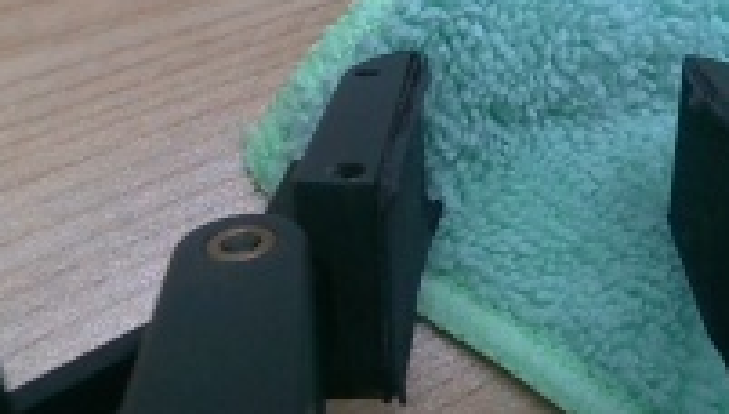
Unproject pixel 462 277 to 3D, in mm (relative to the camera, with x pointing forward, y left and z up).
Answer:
(97, -12, -9)

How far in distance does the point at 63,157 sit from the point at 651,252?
78mm

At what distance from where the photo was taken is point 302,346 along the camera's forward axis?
63 mm

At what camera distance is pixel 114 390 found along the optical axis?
0.238 ft

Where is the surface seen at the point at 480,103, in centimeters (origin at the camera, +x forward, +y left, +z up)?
(10.1, -1.5, 1.3)

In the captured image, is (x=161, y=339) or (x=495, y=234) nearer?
(x=161, y=339)

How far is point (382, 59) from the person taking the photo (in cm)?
9.7

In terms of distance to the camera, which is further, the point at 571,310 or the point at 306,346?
the point at 571,310

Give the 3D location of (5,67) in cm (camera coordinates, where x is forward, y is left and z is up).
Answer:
(11.6, 4.9, 2.0)

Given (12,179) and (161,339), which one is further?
(12,179)

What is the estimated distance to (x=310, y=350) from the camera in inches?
2.49

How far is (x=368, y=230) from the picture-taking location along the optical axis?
0.250ft

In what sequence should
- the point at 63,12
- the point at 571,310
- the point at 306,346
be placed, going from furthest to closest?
the point at 63,12
the point at 571,310
the point at 306,346

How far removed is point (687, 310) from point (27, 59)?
0.095 metres

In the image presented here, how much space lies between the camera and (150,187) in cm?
11.1

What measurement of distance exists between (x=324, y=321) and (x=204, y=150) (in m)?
0.043

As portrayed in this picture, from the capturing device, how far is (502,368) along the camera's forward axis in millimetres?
102

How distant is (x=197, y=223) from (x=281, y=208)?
0.029m

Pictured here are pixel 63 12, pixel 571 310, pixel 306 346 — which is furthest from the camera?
pixel 63 12

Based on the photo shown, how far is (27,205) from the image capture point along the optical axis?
0.359ft

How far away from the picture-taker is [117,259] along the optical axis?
0.353ft

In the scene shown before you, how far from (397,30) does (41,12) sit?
52 mm
